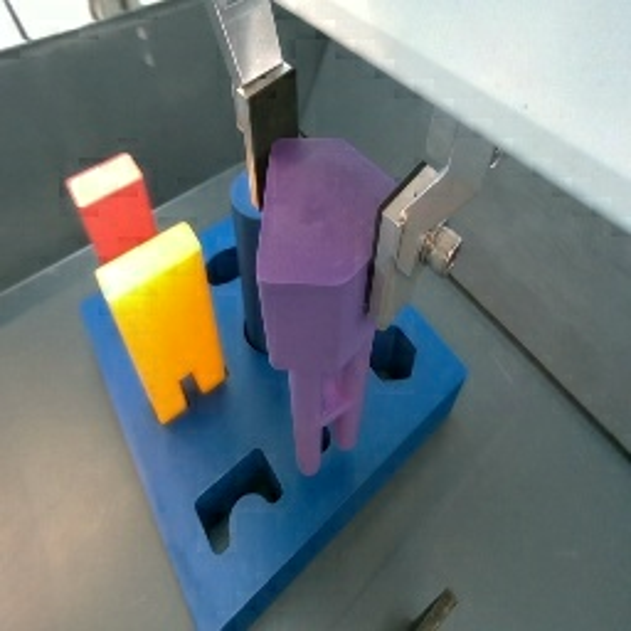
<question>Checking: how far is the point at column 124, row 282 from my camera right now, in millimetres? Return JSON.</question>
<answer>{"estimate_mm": 199}</answer>
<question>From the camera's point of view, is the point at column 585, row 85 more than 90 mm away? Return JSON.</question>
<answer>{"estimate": false}</answer>
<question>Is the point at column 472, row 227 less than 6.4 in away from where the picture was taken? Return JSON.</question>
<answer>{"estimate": false}</answer>
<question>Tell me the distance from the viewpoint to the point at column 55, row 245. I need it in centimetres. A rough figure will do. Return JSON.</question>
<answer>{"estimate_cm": 41}</answer>
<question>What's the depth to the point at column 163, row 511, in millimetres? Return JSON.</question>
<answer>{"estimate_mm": 242}</answer>
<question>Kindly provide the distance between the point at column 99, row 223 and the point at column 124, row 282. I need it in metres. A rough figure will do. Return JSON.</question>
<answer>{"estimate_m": 0.06}</answer>
